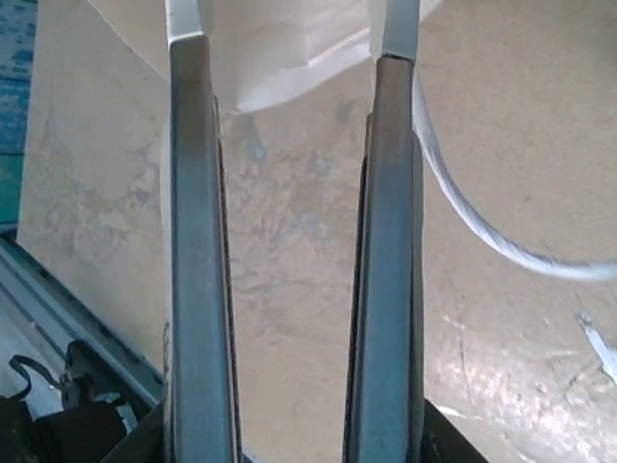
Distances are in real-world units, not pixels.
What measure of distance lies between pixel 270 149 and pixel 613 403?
0.673 ft

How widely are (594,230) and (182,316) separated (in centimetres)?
18.2

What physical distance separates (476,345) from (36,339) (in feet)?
1.53

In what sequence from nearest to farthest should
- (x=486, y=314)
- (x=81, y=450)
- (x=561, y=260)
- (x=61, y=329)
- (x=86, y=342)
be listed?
(x=561, y=260)
(x=486, y=314)
(x=81, y=450)
(x=86, y=342)
(x=61, y=329)

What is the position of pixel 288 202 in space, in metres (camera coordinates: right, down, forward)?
(-0.011, -0.016, 0.318)

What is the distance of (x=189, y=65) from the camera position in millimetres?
94

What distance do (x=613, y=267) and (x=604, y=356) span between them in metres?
0.03

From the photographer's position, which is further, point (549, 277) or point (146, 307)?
point (146, 307)

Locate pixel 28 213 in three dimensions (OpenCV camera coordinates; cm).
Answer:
(-27.5, -1.8, 55.6)

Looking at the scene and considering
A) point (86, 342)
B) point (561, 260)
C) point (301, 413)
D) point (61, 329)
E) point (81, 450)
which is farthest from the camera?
point (61, 329)

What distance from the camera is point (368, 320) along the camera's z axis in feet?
0.27

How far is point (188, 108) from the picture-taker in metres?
0.09

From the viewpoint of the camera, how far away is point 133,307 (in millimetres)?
433

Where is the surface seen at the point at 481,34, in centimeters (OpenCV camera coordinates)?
(7.1, -8.1, 24.0)

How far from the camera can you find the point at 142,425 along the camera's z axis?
0.08 m

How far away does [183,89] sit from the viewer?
9.2cm

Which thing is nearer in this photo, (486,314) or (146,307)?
(486,314)

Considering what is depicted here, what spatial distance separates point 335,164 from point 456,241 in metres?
0.08

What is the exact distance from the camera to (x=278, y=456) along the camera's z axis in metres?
0.34

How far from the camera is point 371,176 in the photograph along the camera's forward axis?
3.46 inches

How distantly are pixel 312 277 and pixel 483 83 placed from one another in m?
0.13

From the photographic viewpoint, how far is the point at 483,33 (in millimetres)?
239
